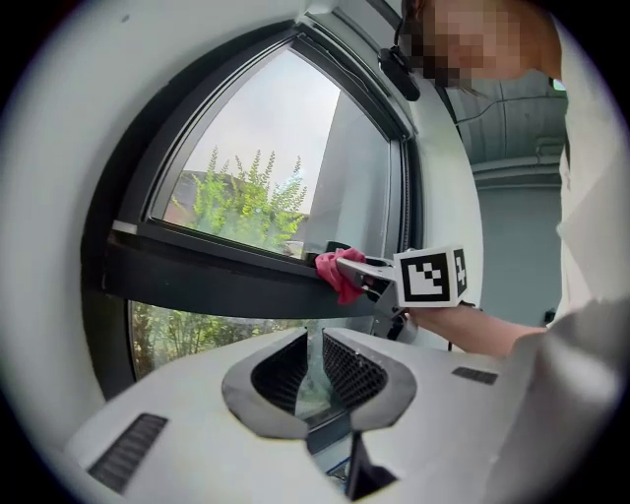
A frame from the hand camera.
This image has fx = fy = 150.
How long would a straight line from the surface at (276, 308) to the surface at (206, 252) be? 128 mm
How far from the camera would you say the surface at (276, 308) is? 218 mm
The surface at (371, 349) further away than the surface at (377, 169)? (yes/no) no
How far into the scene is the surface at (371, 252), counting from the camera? 594 mm
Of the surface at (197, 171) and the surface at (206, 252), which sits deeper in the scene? the surface at (197, 171)
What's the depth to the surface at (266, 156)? 299 mm
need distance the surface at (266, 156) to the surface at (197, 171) 158 mm
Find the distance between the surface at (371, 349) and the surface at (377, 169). 761 mm
